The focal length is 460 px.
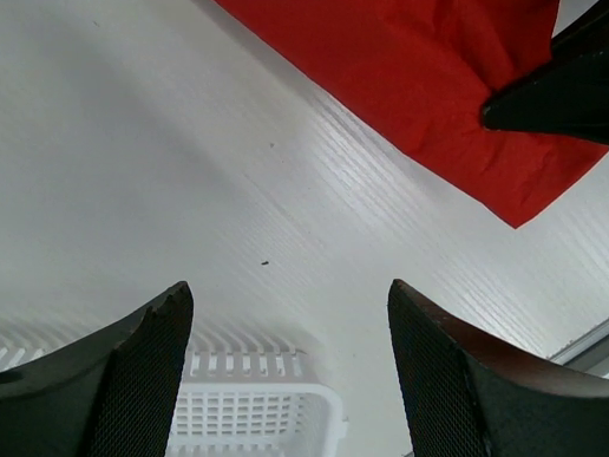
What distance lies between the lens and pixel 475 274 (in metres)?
0.282

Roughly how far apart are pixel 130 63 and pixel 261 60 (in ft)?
0.196

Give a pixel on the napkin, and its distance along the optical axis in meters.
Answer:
(419, 53), 0.171 meters

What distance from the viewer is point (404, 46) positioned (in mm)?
170

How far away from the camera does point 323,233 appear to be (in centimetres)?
25.8

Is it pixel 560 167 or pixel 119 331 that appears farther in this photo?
pixel 560 167

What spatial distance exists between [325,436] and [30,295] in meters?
0.186

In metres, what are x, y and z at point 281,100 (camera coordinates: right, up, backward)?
(-0.011, 0.062, -0.224)

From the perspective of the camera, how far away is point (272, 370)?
26.4 cm

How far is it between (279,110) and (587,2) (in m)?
0.157

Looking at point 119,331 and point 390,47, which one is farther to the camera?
point 390,47

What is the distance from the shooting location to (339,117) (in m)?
0.232

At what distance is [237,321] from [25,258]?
0.396 ft

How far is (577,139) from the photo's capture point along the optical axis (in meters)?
0.189

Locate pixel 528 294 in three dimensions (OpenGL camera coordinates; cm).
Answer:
(14.1, -4.2, -29.3)

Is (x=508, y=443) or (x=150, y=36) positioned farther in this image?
(x=150, y=36)

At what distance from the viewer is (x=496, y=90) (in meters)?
0.176

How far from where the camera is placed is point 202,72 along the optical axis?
0.214m
